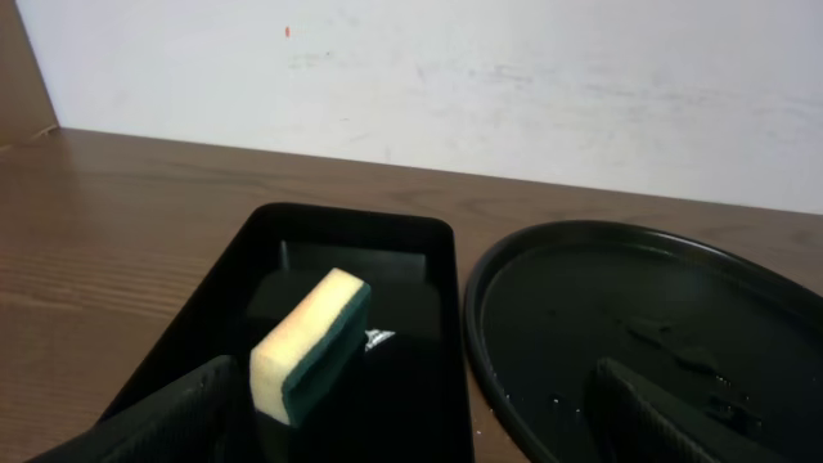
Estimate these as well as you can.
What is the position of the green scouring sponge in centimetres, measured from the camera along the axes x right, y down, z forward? (-6.5, 7.0, 23.8)
